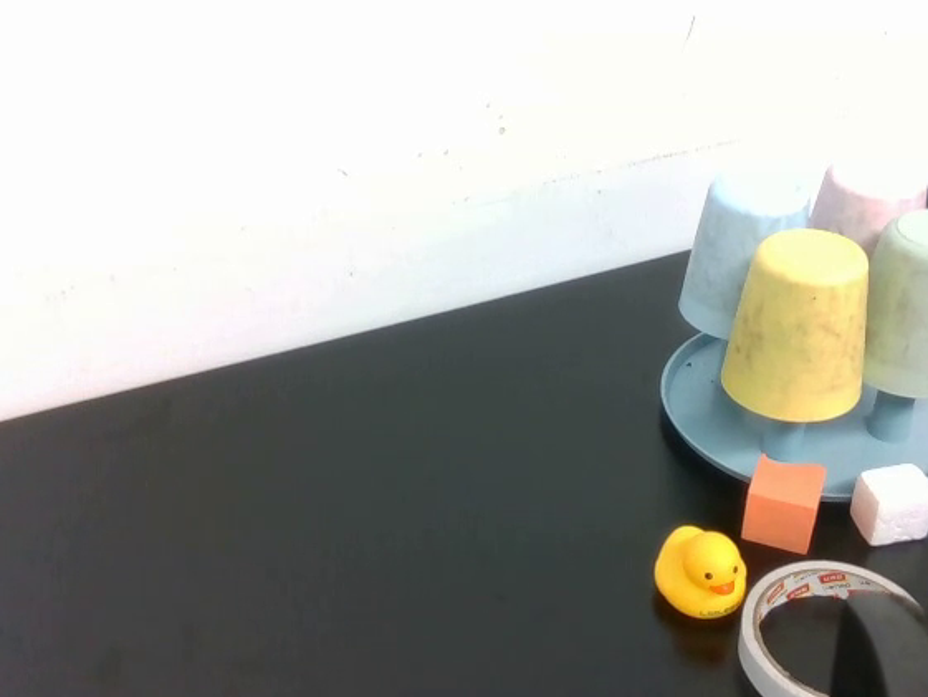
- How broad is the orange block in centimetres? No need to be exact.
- 4 centimetres
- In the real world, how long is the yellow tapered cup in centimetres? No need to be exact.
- 11 centimetres
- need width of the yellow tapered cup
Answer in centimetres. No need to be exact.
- 7 centimetres
